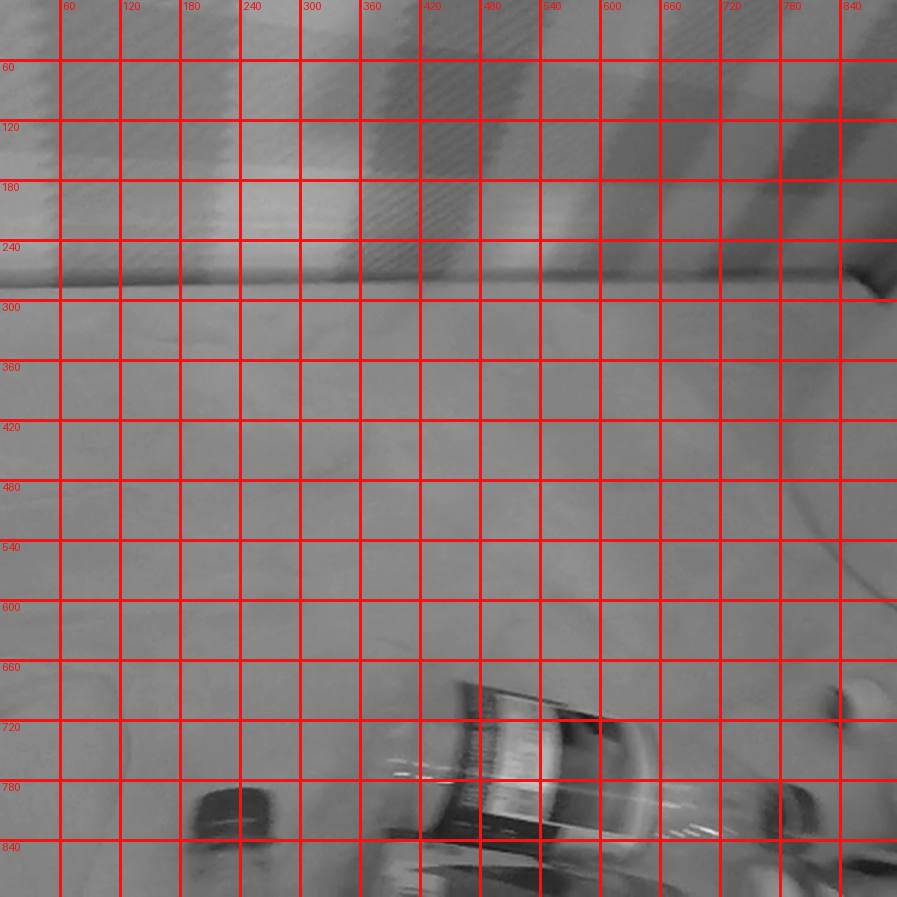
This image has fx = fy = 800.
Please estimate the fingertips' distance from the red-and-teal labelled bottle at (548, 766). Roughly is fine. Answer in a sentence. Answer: It's 26 centimeters.
